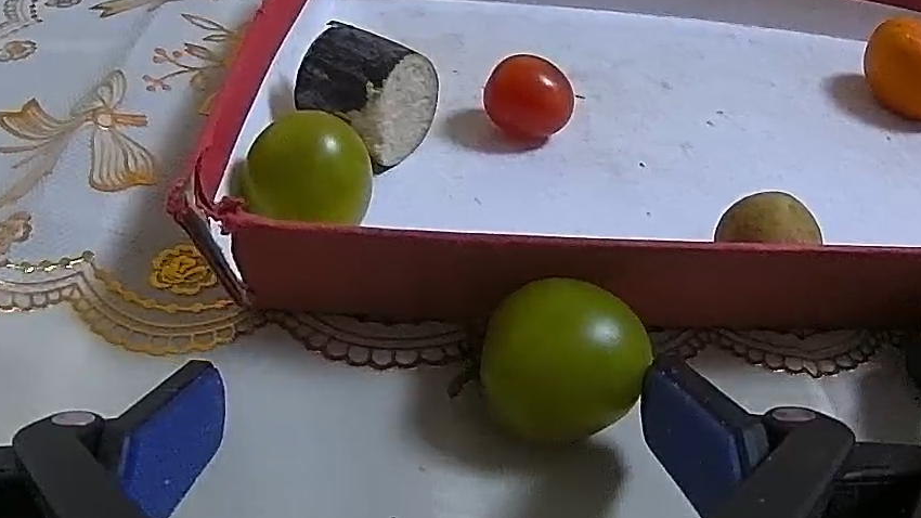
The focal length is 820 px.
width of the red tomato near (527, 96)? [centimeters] 2.7 cm
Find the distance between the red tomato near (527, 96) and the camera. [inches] 9.4 in
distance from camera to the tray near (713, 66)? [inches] 11.8 in
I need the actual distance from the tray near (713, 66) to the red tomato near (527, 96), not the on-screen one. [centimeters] 10.3 cm
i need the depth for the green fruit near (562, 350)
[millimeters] 148 mm
